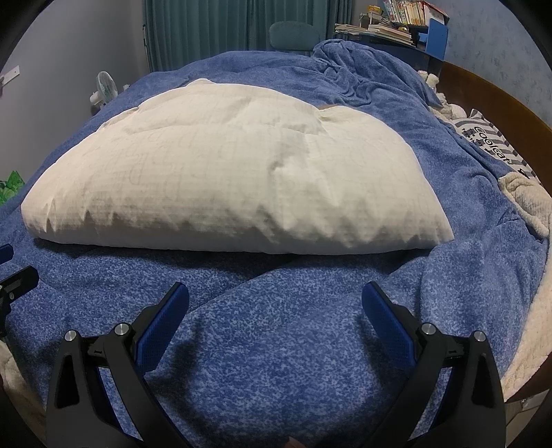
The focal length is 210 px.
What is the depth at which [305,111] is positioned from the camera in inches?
10.05

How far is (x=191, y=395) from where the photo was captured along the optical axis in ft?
0.264

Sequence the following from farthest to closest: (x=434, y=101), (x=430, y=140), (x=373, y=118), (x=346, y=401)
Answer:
1. (x=434, y=101)
2. (x=430, y=140)
3. (x=373, y=118)
4. (x=346, y=401)

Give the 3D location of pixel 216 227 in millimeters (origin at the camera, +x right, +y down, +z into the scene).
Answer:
(-43, 1, 147)

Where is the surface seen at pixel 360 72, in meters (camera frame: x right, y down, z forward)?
(0.336, -0.621, 0.648)

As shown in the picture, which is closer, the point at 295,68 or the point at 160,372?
the point at 160,372

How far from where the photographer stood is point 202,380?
0.292ft

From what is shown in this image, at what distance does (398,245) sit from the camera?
0.519ft

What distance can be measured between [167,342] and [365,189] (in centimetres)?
16.3

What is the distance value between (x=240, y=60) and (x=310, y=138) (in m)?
0.848

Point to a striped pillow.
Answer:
(489,141)

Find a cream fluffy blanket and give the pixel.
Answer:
[528,196]

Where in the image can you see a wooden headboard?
(501, 99)

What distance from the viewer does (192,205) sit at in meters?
0.142

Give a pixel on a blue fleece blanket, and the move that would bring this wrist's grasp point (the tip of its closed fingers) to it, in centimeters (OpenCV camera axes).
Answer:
(276, 345), offset (-0.2, 3.4, -1.6)

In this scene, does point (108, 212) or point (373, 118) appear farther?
point (373, 118)

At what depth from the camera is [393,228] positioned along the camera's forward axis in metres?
0.150

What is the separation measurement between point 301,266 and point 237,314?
65mm

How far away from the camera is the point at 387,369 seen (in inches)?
3.55

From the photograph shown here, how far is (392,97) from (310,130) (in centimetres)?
52.3

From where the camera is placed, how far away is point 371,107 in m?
0.512

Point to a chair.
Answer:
(293, 34)
